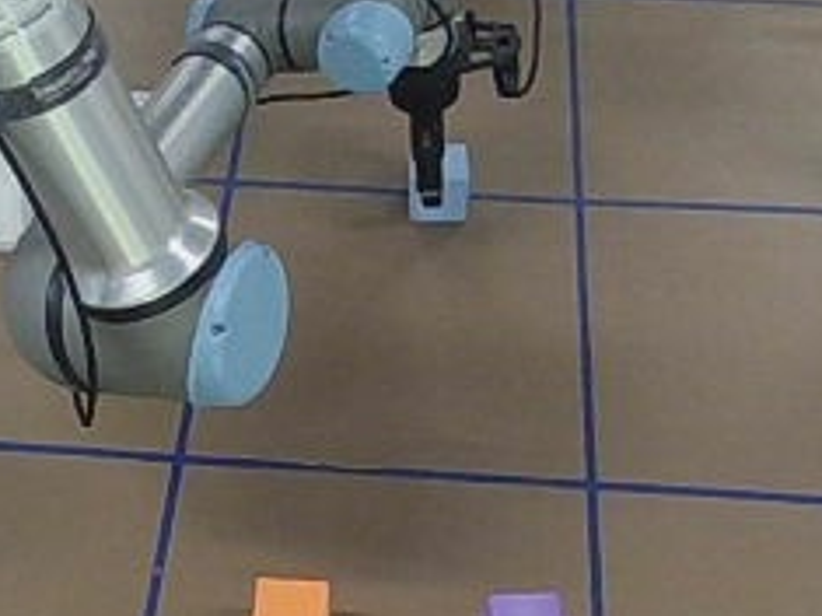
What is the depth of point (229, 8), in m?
1.175
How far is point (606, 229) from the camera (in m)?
1.439
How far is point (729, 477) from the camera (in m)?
1.239
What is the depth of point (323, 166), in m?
1.499
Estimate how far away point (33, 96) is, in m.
0.741
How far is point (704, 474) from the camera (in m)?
1.242
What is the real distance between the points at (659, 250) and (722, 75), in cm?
32.7
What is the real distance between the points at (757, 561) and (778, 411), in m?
0.184
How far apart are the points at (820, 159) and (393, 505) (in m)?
0.706
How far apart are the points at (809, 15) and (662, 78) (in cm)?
23.8
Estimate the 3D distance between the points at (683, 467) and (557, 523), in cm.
14.5
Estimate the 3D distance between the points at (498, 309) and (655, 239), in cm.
20.9
